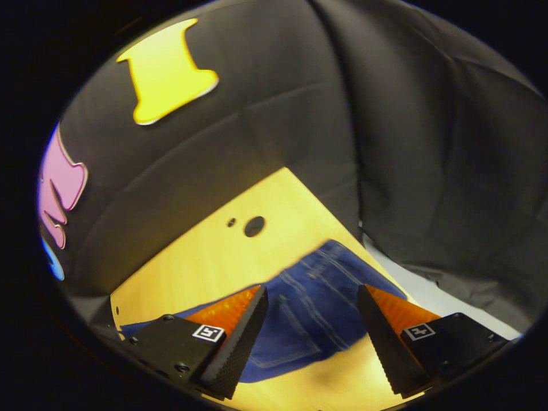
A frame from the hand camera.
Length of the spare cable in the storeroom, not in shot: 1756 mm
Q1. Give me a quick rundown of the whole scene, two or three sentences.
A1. Two black gripper fingers with orange parts and square printed markers reach in over a light wood surface with a piece of blue denim lying on it. Dark cloth-like material hangs behind, with a yellow cut-out shape at upper left and a pink one at the left edge. The view is a round fisheye with black corners.

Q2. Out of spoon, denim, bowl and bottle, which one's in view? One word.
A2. Denim

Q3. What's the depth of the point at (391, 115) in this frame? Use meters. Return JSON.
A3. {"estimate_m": 0.288}

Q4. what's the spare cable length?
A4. 1756 mm

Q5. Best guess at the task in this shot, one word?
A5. Folding

